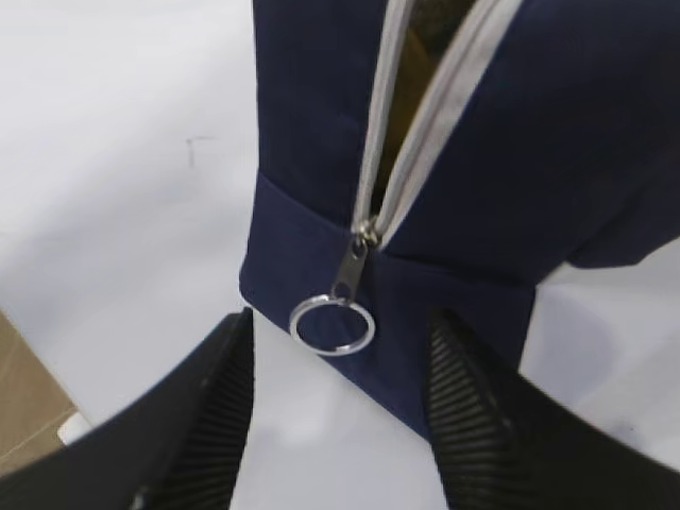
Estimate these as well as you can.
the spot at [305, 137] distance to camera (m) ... 0.160
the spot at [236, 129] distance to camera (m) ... 0.371
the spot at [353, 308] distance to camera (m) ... 0.187
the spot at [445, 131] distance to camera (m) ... 0.124
